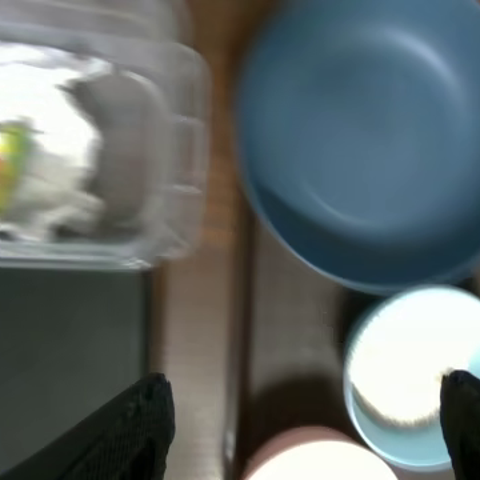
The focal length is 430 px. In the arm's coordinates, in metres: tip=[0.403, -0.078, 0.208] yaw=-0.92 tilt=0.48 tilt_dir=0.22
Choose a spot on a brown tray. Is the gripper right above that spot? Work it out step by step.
Brown tray: pixel (302, 311)
Spot straight below the gripper: (236, 282)
Offset right in the picture ≈ 0.047 m
Offset up in the picture ≈ -0.021 m
Picture right, in the arm's axes = (cos(yaw), sin(yaw)) = (cos(-0.92), sin(-0.92)) = (0.606, -0.796)
Picture up, in the arm's axes = (-sin(yaw), cos(yaw)) = (0.796, 0.606)
Move = offset right * picture right + offset up * picture up = 0.047 * (0.606, -0.796) + (-0.021) * (0.796, 0.606) = (0.012, -0.050) m
Target = tip + move = (0.403, -0.078) + (0.012, -0.050) = (0.415, -0.128) m
Length of the move = sqrt(0.012^2 + (-0.050)^2) = 0.051 m
Lined up (within 0.02 m)? 0.051 >= 0.02, so no
